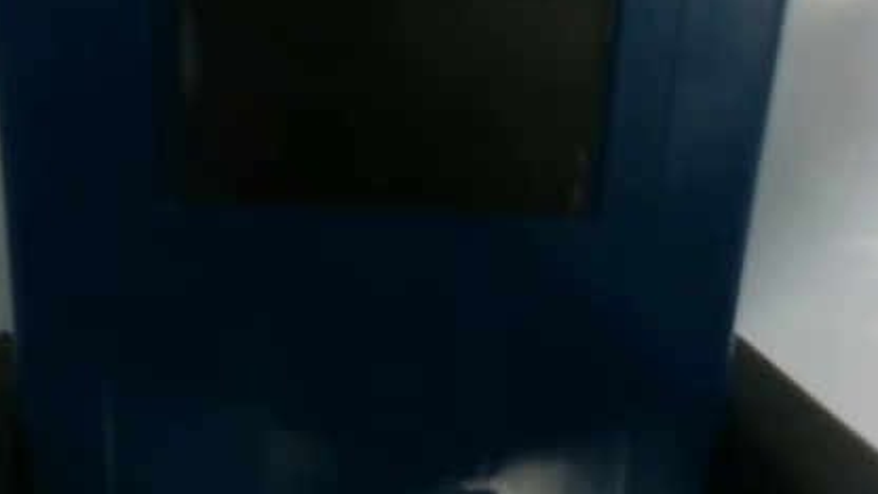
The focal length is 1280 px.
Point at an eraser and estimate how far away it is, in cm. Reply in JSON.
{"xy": [385, 150], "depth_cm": 9.2}
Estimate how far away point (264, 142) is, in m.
0.092
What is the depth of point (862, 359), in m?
0.134
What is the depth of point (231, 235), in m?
0.094
